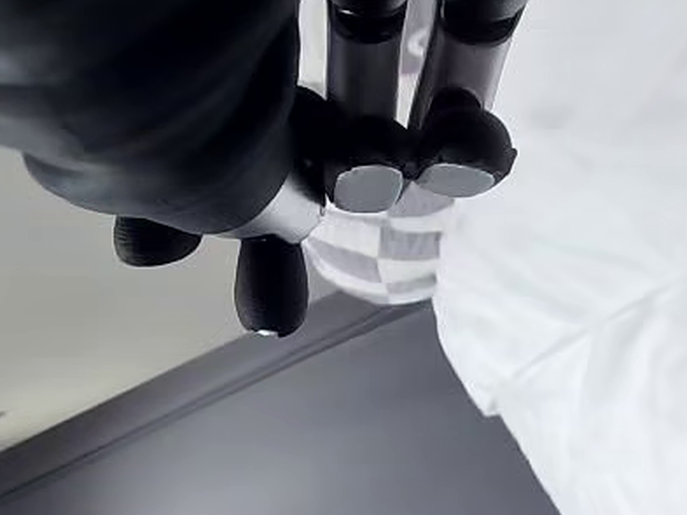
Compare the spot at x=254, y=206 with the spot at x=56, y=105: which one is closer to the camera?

spot at x=56, y=105

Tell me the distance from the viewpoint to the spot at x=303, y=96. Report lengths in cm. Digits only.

11.6

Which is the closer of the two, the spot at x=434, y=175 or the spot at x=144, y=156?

spot at x=144, y=156

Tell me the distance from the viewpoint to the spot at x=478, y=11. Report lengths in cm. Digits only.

10.0

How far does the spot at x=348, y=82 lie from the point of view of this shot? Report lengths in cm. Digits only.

11.0

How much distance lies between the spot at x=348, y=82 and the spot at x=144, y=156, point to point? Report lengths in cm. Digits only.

6.1

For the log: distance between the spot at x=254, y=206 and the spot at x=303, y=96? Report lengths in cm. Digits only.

3.8

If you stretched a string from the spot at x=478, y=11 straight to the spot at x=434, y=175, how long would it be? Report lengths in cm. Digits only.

3.3

